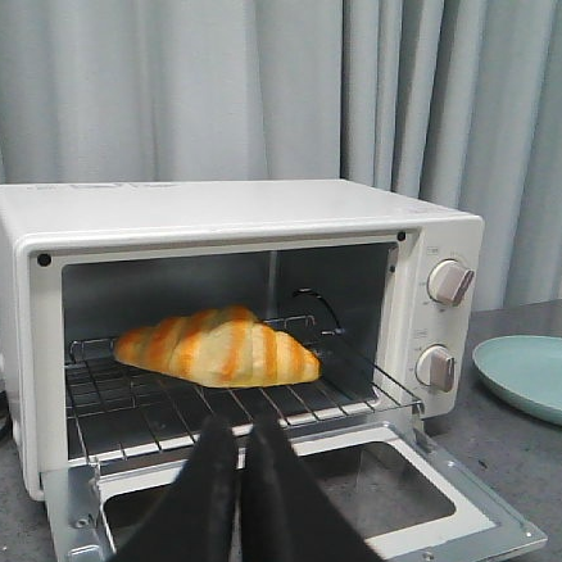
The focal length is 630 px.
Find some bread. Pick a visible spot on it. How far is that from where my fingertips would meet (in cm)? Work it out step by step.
Where the fingertips would meet: pixel (241, 462), depth ~ 11.6 cm
Bread: pixel (217, 348), depth ~ 44.9 cm
Forward = object depth - fingertip depth = 44.9 - 11.6 = 33.3 cm
Right of the fingertips ~ -1.8 cm
Down from the fingertips ~ 1.4 cm
Distance = sqrt(forward**2 + right**2 + down**2) = sqrt(33.3**2 + (-1.8)**2 + 1.4**2) = 33.4 cm
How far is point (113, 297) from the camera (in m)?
0.62
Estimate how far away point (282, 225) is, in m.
0.43
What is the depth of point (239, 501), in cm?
9.5
